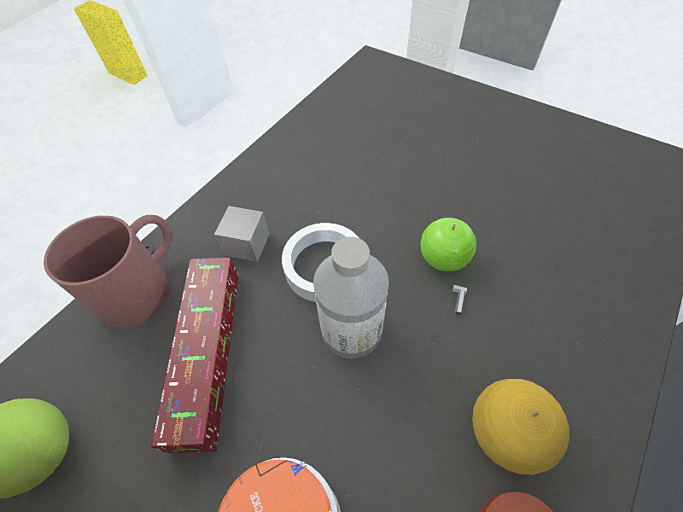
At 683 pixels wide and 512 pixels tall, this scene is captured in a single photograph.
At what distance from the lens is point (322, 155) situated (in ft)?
1.947

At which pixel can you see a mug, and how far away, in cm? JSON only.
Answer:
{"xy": [101, 252], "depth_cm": 45.1}

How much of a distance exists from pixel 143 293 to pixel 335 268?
0.760 feet

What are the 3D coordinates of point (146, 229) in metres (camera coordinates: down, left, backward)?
(-0.115, 0.838, -1.725)

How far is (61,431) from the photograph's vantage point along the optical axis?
35.4 cm

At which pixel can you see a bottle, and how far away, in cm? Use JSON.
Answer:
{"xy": [351, 299], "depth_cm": 32.9}

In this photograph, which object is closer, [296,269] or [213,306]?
[213,306]

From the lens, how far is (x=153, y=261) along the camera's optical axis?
44.1 centimetres

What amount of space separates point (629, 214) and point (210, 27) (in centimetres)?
202.9

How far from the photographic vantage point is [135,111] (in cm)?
218.4

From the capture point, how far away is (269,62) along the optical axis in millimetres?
2411

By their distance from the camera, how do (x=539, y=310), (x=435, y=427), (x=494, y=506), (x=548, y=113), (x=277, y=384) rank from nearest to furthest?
(x=494, y=506)
(x=435, y=427)
(x=277, y=384)
(x=539, y=310)
(x=548, y=113)

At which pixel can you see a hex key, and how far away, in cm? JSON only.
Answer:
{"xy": [459, 299], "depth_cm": 44.8}

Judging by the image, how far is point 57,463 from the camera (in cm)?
35.1

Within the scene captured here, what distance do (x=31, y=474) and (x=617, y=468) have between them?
1.642 feet

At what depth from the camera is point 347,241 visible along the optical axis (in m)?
0.321

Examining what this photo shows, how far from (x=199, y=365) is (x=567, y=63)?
2704 mm

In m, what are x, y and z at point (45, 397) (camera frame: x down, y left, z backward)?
(0.143, 0.300, -0.407)

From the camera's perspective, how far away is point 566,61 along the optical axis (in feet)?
7.660

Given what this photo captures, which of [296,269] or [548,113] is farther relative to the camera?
[548,113]

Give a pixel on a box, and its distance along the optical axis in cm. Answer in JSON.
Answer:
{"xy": [198, 360], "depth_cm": 38.3}
